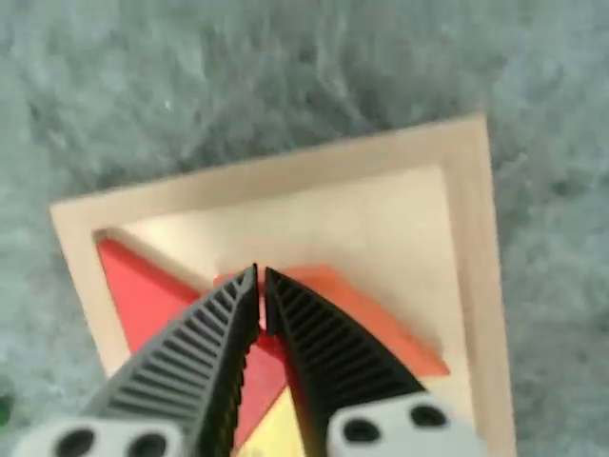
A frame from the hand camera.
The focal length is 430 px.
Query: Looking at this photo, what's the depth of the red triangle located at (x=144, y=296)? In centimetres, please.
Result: 12.7
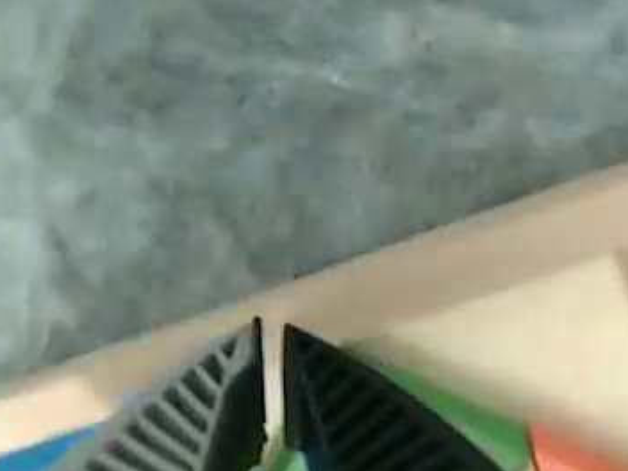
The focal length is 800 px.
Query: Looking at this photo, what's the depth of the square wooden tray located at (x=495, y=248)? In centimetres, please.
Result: 12.5
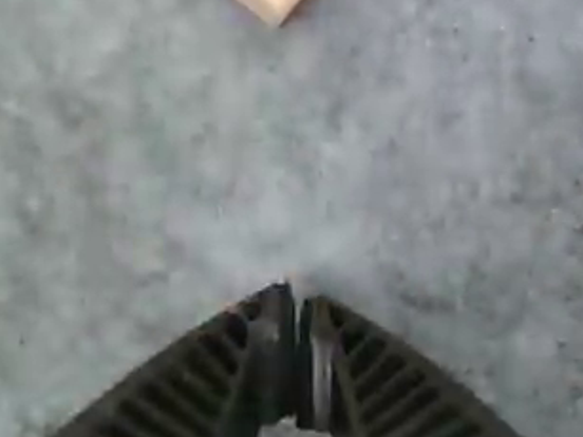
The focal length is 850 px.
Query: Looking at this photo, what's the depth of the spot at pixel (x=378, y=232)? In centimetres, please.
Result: 14.7
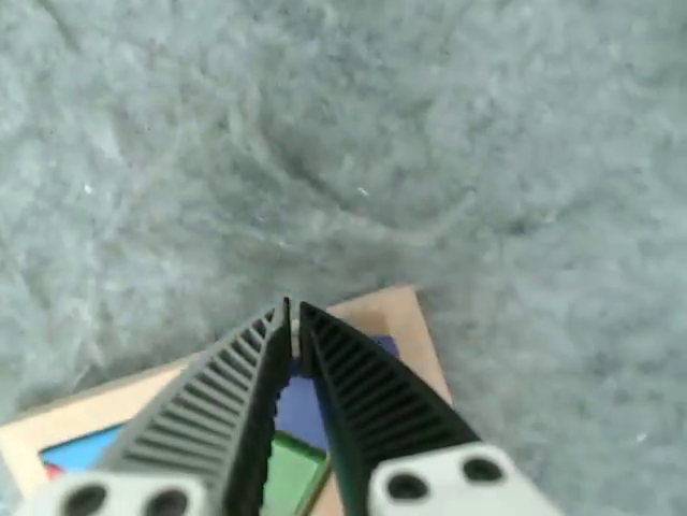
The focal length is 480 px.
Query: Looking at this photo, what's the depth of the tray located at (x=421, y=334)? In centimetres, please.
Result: 12.7
